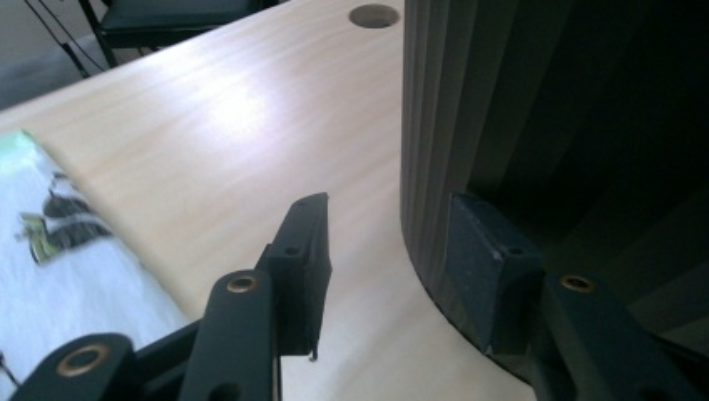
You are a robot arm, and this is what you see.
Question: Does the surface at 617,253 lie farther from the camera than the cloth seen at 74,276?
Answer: no

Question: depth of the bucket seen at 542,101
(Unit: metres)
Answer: 0.07 m

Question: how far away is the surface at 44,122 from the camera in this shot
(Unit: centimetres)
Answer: 26 cm

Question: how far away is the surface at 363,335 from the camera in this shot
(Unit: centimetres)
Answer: 17 cm

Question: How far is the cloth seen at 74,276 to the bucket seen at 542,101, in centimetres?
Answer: 20 cm

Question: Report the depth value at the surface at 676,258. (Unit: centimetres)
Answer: 7 cm

